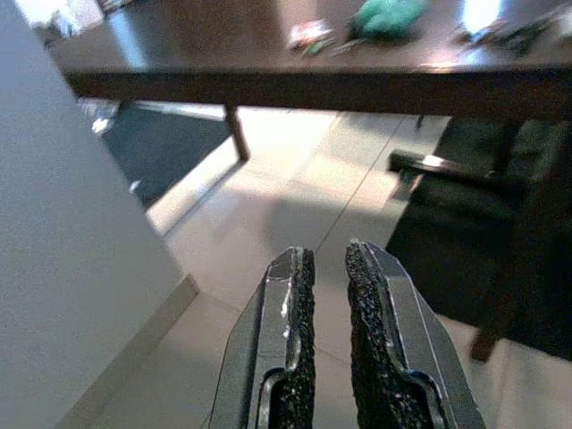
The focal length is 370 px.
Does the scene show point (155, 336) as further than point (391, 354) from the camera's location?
Yes

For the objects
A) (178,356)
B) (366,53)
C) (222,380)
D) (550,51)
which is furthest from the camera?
(178,356)

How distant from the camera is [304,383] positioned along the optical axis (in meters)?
0.068

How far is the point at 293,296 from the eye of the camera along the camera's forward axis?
8.2 cm

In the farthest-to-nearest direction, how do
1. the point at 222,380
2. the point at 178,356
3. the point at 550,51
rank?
the point at 178,356, the point at 550,51, the point at 222,380

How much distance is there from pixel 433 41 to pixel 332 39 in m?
0.145

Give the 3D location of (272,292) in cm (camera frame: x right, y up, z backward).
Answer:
(-0.4, -1.8, -8.2)

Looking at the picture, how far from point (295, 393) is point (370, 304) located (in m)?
0.026

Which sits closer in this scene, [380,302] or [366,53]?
[380,302]

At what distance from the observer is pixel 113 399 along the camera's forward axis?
2.863 ft

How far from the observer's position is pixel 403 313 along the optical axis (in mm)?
74

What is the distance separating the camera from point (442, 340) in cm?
7.0

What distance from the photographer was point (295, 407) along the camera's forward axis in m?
0.064

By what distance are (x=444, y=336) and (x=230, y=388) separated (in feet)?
0.138

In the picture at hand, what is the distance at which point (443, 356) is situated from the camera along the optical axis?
0.221 ft

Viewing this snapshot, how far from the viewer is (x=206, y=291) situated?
1098mm

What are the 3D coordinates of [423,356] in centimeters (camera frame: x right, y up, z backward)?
(2.5, -2.6, -6.6)

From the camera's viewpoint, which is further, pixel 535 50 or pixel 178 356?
pixel 178 356

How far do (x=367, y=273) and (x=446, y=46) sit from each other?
45.3 centimetres

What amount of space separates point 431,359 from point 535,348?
980mm

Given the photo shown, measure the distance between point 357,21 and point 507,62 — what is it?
8.36 inches

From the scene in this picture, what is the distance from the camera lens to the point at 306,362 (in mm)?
70

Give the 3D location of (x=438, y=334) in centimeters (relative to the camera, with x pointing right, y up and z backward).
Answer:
(2.9, -2.4, -7.1)
